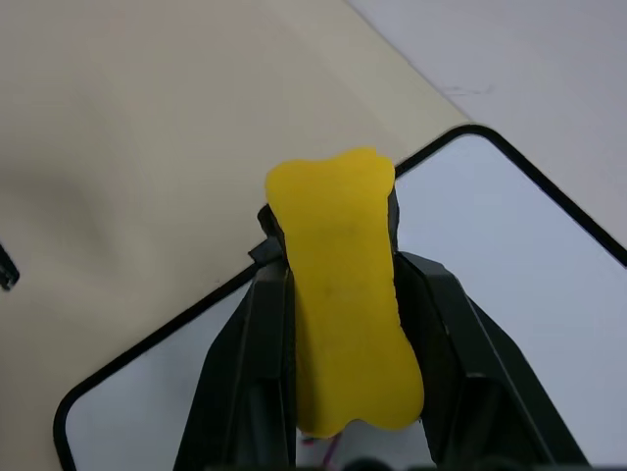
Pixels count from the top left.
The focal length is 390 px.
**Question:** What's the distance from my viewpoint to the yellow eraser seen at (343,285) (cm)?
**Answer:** 8.2 cm

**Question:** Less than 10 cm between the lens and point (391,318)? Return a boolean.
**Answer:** true

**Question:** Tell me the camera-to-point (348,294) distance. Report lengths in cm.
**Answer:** 8.1 cm

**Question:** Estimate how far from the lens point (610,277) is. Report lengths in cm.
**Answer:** 11.2 cm

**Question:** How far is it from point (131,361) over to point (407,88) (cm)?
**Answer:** 15.3 cm

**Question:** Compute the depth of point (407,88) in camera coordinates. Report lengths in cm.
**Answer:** 16.5 cm

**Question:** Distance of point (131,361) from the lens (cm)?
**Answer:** 13.5 cm

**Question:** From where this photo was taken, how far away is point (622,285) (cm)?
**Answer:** 11.1 cm

